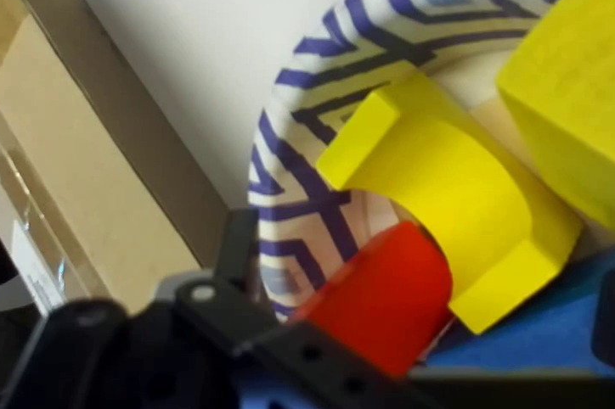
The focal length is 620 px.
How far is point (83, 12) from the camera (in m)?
0.305
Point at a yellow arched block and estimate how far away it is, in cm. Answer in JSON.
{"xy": [414, 153], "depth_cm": 16.8}
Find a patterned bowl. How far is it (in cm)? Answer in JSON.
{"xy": [441, 17], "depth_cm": 15.3}
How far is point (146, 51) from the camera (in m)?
0.291
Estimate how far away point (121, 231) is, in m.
0.219
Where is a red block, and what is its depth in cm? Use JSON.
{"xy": [407, 293], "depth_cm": 17.0}
